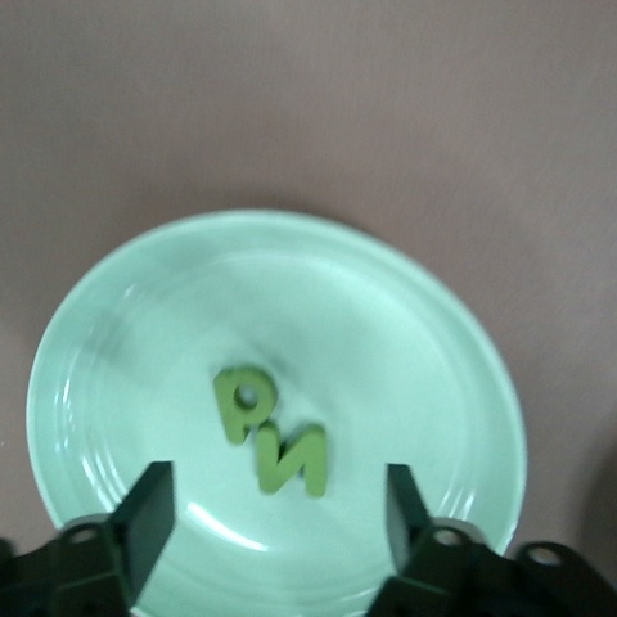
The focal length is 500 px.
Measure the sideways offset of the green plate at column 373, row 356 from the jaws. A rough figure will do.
0.03 metres to the right

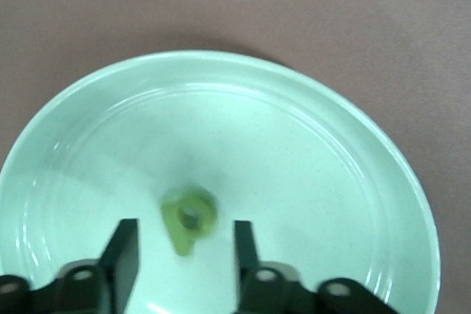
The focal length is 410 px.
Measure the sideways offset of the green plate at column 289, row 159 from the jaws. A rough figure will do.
0.04 metres to the right

